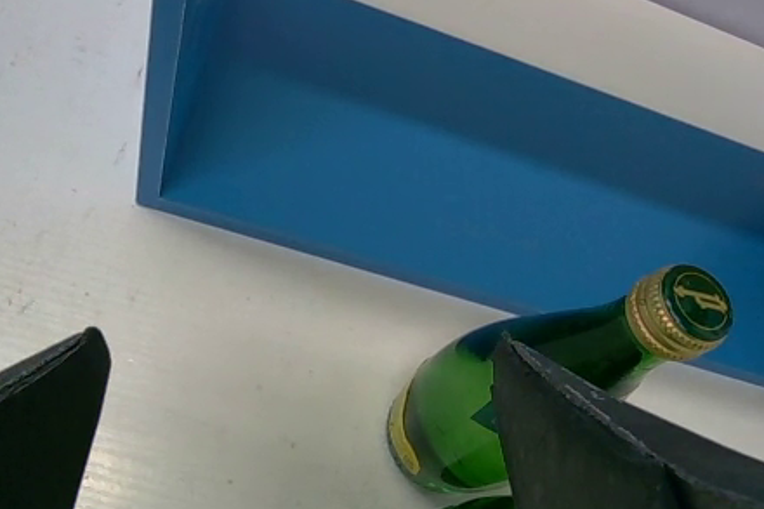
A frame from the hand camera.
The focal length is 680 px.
Prompt: Still short of the green bottle at pixel (676, 315) after the jaws advance 3 inches straight ahead?
Response: no

Prompt: In this wrist-cam shot, is the green bottle at pixel (676, 315) on the left or the right side of the fingers?
Response: right

